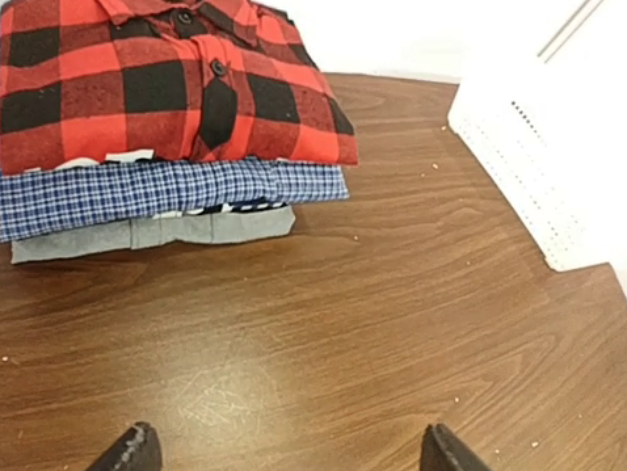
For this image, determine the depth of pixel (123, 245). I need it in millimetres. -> Close to 331 mm.
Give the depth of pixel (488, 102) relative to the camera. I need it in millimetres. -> Roughly 521 mm from the viewpoint.
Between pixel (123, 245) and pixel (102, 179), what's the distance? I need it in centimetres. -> About 8.7 cm.
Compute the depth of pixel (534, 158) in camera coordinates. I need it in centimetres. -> It's about 49.6 cm away.
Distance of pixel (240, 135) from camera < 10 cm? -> No
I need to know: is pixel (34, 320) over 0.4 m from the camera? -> No
